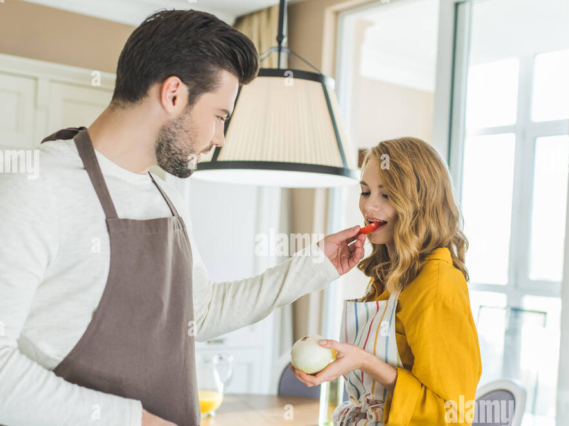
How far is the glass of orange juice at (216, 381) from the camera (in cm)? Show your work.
Edge pixels: (213, 354), (213, 415)
True size ≈ 23.1 cm
Size in the image = 415 - 354 = 61 px
Focal length ≈ 670 px
Depth = focal length · true size / size in the image = 670 · 23.1 / 61 = 253.7 cm
